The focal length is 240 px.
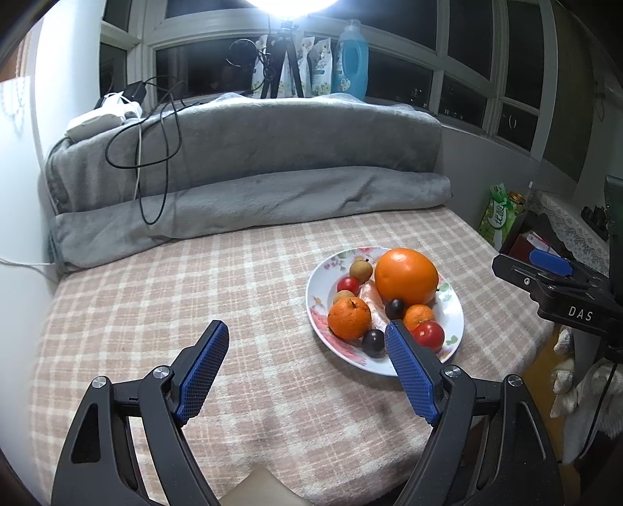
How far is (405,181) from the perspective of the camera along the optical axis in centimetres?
44.3

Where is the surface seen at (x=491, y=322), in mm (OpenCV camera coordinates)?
(252, 87, 248)

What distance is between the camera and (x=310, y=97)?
2.160 ft

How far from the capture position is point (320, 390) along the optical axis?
0.195m

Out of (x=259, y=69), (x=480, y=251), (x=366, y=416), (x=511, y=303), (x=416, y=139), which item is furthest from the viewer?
(x=259, y=69)

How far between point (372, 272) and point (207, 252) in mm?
234

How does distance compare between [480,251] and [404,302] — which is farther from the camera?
[480,251]

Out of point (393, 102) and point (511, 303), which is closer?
point (511, 303)

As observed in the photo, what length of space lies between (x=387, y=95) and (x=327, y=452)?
1.485 meters

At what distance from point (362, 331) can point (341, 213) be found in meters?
0.261

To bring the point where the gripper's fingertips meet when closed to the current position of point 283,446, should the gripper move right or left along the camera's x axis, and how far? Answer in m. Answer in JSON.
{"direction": "left", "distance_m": 0.019}

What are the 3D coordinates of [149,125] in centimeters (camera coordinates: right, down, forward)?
(-24.4, -20.6, 26.8)

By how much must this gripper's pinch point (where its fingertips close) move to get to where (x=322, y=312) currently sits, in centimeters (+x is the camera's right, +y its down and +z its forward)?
(1.6, 1.9, 10.6)

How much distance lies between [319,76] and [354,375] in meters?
0.808

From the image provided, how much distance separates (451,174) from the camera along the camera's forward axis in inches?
20.46

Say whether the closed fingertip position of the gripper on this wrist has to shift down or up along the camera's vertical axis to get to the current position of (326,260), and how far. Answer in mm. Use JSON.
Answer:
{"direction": "up", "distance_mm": 33}

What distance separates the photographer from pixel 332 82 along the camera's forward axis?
617 millimetres

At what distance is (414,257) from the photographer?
0.241 meters

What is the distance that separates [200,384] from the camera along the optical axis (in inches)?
3.08

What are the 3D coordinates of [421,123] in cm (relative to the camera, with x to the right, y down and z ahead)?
(23.8, -28.3, 40.1)

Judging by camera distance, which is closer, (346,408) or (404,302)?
(346,408)

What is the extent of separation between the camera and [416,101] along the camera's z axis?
1130 millimetres

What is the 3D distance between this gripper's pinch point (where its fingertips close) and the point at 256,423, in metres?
0.120

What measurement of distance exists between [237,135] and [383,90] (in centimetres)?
115.9

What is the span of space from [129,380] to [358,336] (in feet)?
0.791

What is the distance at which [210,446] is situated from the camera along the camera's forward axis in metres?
0.143

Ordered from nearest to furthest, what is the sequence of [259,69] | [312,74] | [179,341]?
[179,341]
[259,69]
[312,74]
